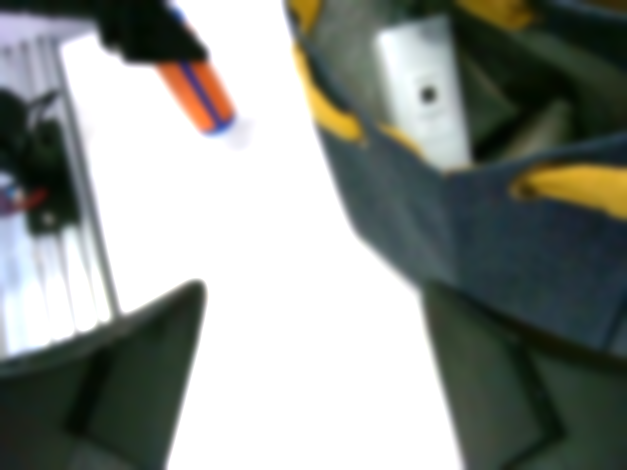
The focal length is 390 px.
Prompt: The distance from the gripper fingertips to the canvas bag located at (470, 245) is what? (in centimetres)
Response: About 12.2 centimetres

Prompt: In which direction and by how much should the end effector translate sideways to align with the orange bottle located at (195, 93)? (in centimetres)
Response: Left 13.2 centimetres

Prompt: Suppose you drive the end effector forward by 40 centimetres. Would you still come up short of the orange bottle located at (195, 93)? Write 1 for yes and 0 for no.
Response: 0

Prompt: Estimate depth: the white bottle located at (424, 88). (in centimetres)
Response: About 38.9 centimetres

